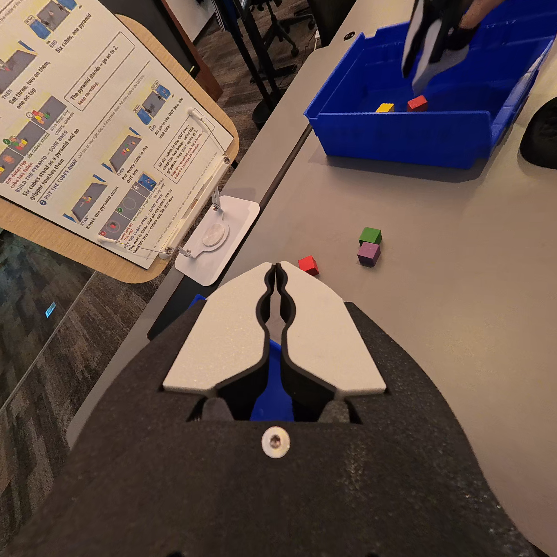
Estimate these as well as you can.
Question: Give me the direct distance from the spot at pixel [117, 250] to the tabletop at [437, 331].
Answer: About 18.2 inches apart.

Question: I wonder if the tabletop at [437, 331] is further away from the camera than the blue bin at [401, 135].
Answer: Nope

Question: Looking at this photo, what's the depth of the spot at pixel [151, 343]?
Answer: Roughly 3.0 inches from the viewpoint.

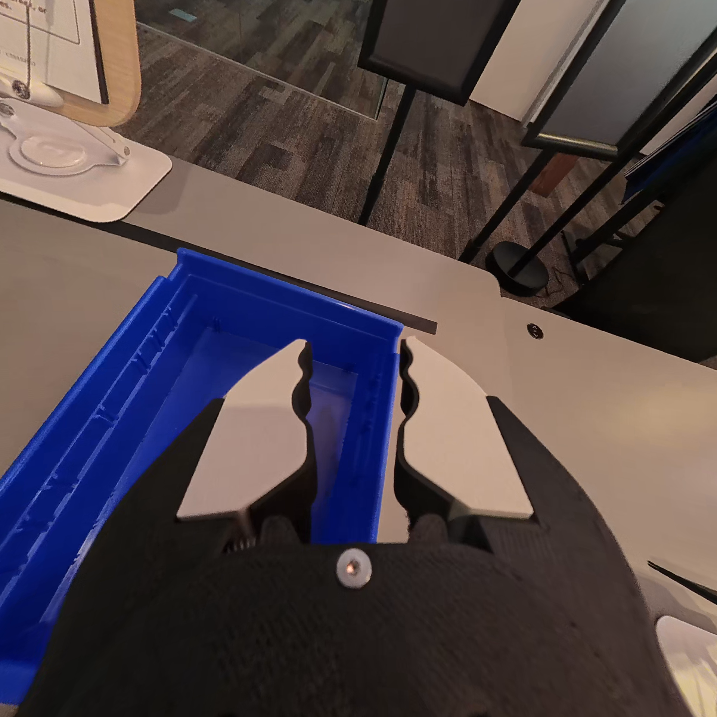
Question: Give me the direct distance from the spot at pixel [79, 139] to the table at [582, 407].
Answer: About 33.1 inches apart.

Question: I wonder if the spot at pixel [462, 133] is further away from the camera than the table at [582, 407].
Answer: Yep

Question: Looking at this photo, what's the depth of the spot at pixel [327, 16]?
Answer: Roughly 122.5 inches from the viewpoint.

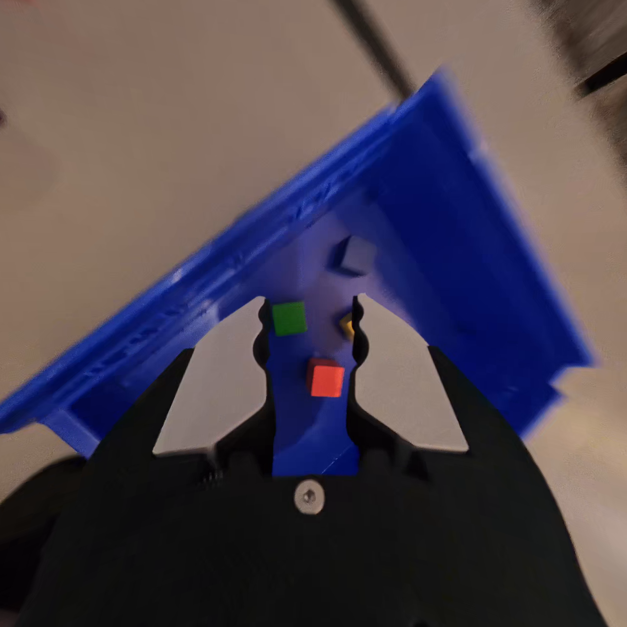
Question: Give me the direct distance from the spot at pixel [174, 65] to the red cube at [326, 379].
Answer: About 10.6 inches apart.

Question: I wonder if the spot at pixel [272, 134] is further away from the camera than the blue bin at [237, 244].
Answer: Yep

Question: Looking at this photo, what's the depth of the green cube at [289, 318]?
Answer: Roughly 8.1 inches from the viewpoint.

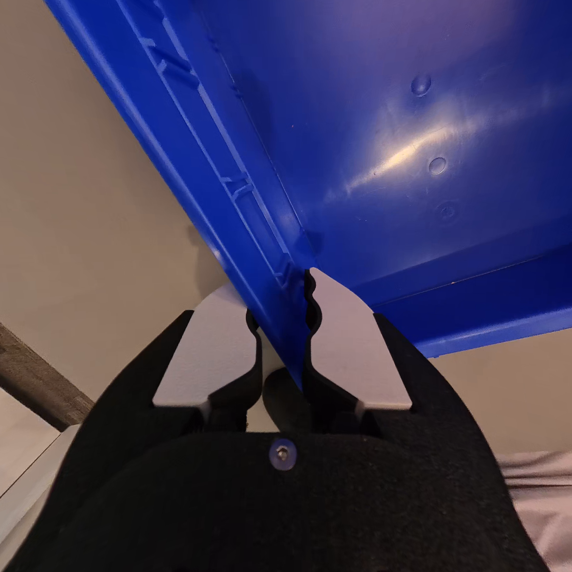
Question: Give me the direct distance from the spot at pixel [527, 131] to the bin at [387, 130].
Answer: About 3.0 inches apart.

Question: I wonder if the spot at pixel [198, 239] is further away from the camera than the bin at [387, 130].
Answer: Yep

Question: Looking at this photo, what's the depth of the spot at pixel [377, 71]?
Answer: Roughly 5.1 inches from the viewpoint.

